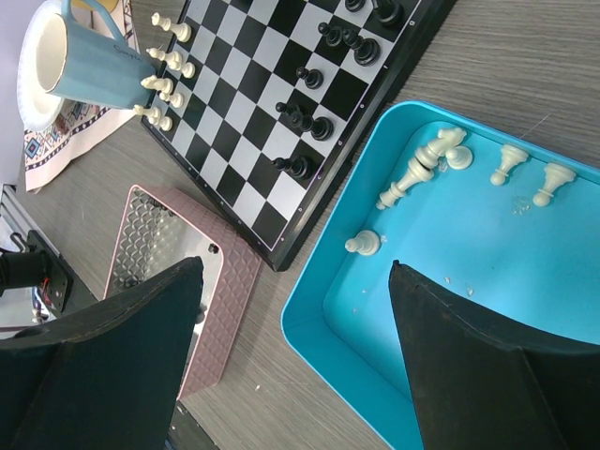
remaining gripper advance to the board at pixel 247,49 (m)? Format: JSON
Answer: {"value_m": 0.268}
The small pawn at pixel 366,244: how far in front of the fingers, along the direction the hand points (m)? Format: JSON
Answer: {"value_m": 0.084}
what's the side-to-side gap from the fingers to the white pawn at pixel 559,175
[m] Format: JSON Count right as positive.
Answer: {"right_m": 0.146}
Estimate the camera's range to the off-white chessman at pixel 182,30. [m] Format: JSON
Answer: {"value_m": 0.393}
Distance from the jaw tips to the blue tray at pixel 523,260 along the approach axis (m)? Format: JSON
Answer: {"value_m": 0.045}
How far is the blue tray displaced sideways from the gripper fingers (m)? Format: JSON Positive means right.
Answer: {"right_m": 0.139}
How far does the TCP still need to travel forward to reach the level of the white pawn at pixel 559,175 (m)? Format: JSON
Answer: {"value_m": 0.069}
